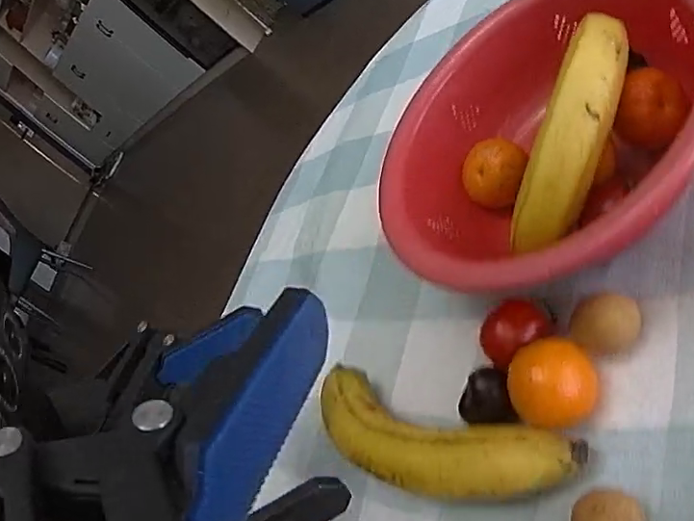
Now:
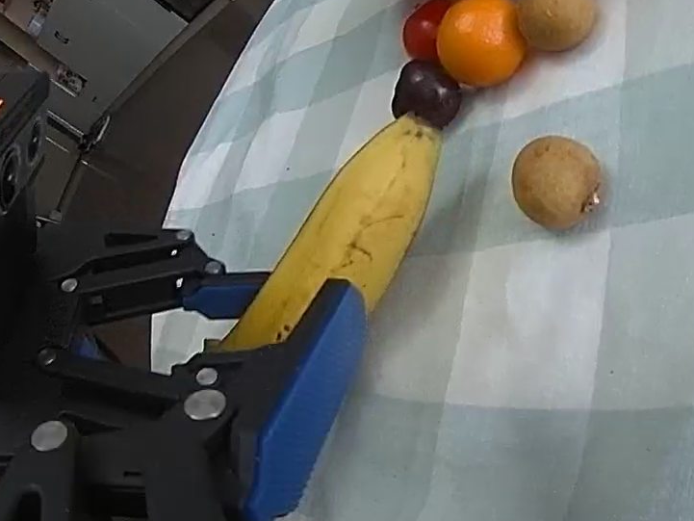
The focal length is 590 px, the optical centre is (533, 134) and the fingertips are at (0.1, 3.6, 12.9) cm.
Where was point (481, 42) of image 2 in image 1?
[554, 393]
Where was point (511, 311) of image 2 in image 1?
out of view
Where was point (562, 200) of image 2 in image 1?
out of view
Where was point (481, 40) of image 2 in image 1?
[554, 391]
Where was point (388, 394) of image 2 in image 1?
out of view
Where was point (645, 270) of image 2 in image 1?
out of view
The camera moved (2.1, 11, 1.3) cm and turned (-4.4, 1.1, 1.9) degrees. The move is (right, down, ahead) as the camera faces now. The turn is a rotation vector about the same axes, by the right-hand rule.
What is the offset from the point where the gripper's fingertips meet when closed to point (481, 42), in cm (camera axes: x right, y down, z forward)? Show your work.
Same point in image 1: (554, 393)
Lens distortion: large, but it mostly cancels out here
Without the rotation = (554, 393) rotated by (4.4, -1.1, -1.9) degrees = (550, 340)
Disparity in y = 340 − 42 = 298 px
Pixels from centre = 340 − 134 = 206 px
Depth = (focal length × move down − pixels from centre × move ahead) ÷ disparity = (590 × 11 − 206 × 1.3) ÷ 298 = (6490 − 267.8) ÷ 298 = 6222.2 ÷ 298 = 20.9 cm
Right of the camera = (x − centre x) × depth ÷ focal length = (481 − 533) × 20.9 ÷ 590 = -1.8 cm
Down from the camera = (y − centre y) × depth ÷ focal length = (42 − 134) × 20.9 ÷ 590 = -3.3 cm
Offset = (right, down, depth) − fingertips = (-1.8, -3.3, 20.9) − (0.1, 3.6, 12.9) = (-1.9, -6.9, 8.0) cm
If I closed now, would that point be between the fingertips? no
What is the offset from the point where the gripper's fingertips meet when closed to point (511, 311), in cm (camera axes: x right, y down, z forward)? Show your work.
Same point in image 1: out of view, so can't triangulate
Depth by eye ≈ 17.3 cm
Right of the camera ≈ -0.7 cm
Down from the camera ≈ 5.4 cm
Offset = (right, down, depth) − fingertips = (-0.7, 5.4, 17.3) − (0.1, 3.6, 12.9) = (-0.8, 1.8, 4.4) cm
If I closed now, would that point be between the fingertips? no
